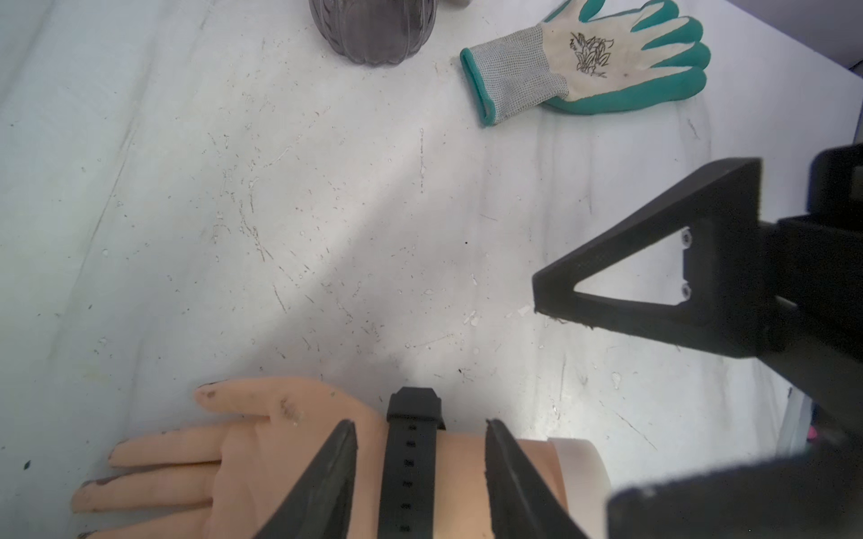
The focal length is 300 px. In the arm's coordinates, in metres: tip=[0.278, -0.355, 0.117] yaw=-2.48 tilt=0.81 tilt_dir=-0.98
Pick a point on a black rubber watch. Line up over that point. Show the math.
Black rubber watch: pixel (411, 479)
Spot straight below the gripper: (414, 407)
Error right in the image ~ -0.002 m
Error up in the image ~ -0.022 m
Image right, in the arm's axes = (cos(yaw), sin(yaw)) = (cos(-2.48), sin(-2.48)) = (-0.789, -0.614)
Image up, in the arm's axes = (-sin(yaw), cos(yaw)) = (0.614, -0.789)
Move = error right * image right + error up * image up = -0.002 * (-0.789, -0.614) + (-0.022) * (0.614, -0.789) = (-0.012, 0.019) m
Target = tip + move = (0.278, -0.355) + (-0.012, 0.019) = (0.266, -0.336) m
Distance to move = sqrt((-0.012)**2 + 0.019**2) = 0.022 m
Lined up before the move (within 0.02 m)? 0.022 >= 0.02, so no
